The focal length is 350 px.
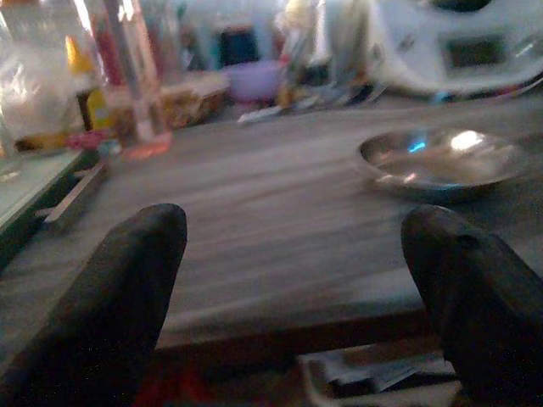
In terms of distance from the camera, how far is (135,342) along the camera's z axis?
69mm

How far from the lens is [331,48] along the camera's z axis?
688 millimetres

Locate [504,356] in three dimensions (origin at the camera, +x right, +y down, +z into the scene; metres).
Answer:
(0.041, 0.027, 0.060)

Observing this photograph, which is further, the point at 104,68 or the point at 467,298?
the point at 104,68

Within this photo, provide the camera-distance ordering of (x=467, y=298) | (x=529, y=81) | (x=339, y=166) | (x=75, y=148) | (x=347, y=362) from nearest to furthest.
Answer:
(x=467, y=298) → (x=339, y=166) → (x=75, y=148) → (x=529, y=81) → (x=347, y=362)

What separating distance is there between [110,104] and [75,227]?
188mm

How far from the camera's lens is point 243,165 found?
0.386 metres

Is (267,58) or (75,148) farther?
(267,58)

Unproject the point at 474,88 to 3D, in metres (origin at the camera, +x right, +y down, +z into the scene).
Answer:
(0.315, -0.180, 0.530)

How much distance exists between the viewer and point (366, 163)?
0.297 meters

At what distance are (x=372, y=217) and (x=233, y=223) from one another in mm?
110

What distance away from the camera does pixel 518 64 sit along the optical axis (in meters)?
0.529

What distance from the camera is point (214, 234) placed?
0.268 m

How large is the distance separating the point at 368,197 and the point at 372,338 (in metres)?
0.128

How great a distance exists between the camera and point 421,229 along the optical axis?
0.290 feet

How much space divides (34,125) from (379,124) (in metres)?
0.459

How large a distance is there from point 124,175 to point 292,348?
0.294 meters

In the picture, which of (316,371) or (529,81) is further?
(316,371)

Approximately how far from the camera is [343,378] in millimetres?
625

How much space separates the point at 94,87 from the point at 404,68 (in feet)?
1.524

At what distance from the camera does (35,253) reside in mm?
271

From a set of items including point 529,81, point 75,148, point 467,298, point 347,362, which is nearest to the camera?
point 467,298

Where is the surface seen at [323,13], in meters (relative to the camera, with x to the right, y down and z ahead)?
(0.101, -0.380, 0.678)
